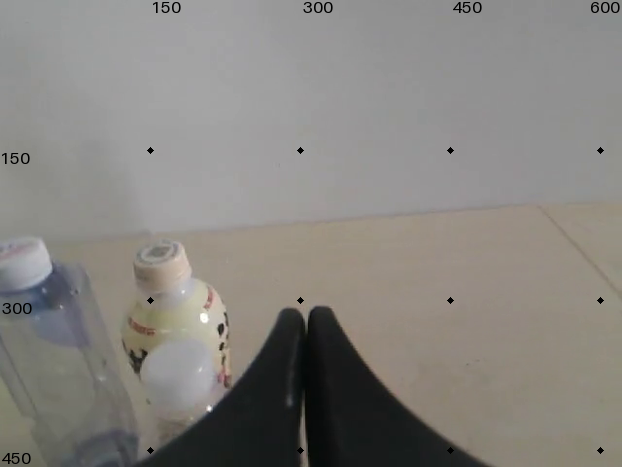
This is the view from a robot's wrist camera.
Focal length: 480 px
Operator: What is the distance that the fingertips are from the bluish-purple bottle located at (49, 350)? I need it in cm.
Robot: Roughly 22 cm.
